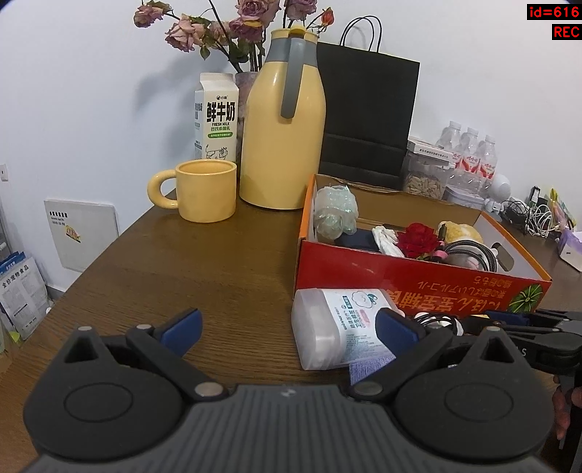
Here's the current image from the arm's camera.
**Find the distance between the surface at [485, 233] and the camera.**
385 mm

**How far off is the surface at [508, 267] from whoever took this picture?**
308 mm

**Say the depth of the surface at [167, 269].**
290 mm

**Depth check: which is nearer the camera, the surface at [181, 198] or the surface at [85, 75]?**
The surface at [181, 198]

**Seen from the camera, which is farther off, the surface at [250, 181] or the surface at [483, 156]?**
The surface at [483, 156]

